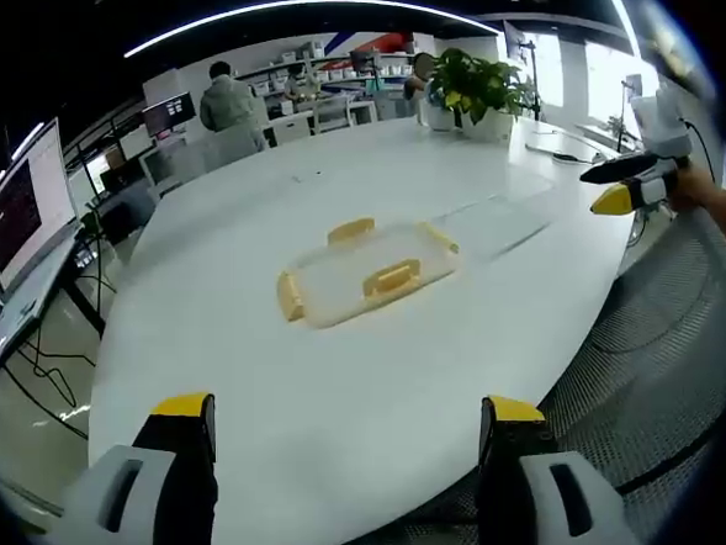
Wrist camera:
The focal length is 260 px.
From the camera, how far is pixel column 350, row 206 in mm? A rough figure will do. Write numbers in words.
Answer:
four hundred nineteen millimetres
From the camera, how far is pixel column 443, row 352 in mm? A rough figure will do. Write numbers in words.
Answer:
one hundred ninety-nine millimetres
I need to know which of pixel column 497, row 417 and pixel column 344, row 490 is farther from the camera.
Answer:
pixel column 344, row 490
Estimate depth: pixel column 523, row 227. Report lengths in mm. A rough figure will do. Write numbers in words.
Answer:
three hundred twenty millimetres
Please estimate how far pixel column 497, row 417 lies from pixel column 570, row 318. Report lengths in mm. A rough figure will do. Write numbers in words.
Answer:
one hundred ninety-three millimetres
